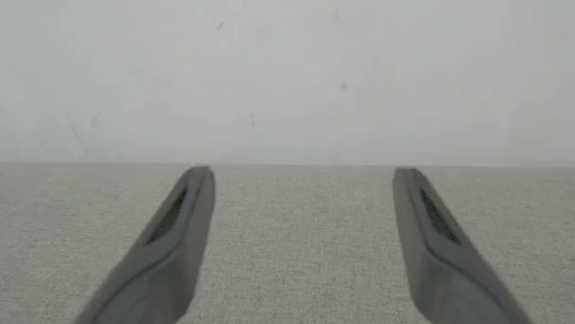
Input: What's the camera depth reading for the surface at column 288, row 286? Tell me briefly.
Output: Maybe 327 mm.
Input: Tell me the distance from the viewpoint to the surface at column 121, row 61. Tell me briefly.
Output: Depth: 627 mm.
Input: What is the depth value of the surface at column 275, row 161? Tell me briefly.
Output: Around 670 mm.
